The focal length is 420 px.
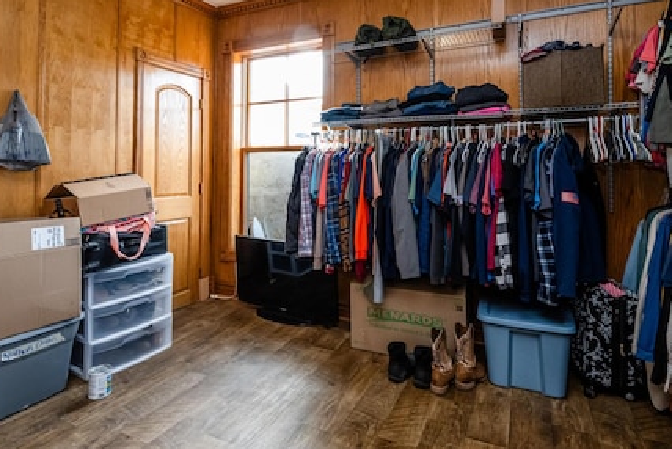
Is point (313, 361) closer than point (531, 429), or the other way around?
point (531, 429)

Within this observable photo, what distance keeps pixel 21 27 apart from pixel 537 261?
3.06 m

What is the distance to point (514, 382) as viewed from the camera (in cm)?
235

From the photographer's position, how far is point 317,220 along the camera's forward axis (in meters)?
2.71

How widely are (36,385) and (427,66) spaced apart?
2.95 metres

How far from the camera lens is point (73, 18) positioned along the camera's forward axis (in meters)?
2.45

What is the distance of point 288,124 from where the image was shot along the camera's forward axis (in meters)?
3.46

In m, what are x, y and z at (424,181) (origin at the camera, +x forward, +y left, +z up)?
(2.42, -0.49, 0.25)

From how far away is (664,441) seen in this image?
6.34ft

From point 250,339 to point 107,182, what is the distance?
1.36 meters

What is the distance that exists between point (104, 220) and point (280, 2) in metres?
2.23

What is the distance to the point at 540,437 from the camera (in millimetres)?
1927

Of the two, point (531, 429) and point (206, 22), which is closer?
point (531, 429)

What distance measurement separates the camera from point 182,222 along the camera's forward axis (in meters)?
3.38

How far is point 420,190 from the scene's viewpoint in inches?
95.8

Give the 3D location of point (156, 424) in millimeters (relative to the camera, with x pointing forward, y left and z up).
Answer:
(1892, 809, -885)

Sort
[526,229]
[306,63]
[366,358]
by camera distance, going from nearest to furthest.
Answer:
[526,229]
[366,358]
[306,63]

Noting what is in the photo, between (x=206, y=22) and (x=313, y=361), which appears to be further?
(x=206, y=22)

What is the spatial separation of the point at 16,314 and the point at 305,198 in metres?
1.63

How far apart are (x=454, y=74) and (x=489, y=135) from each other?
506mm

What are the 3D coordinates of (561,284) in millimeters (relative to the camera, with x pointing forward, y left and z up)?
(2131, -1061, -276)

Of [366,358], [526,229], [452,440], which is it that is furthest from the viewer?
[366,358]

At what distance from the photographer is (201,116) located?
348 centimetres
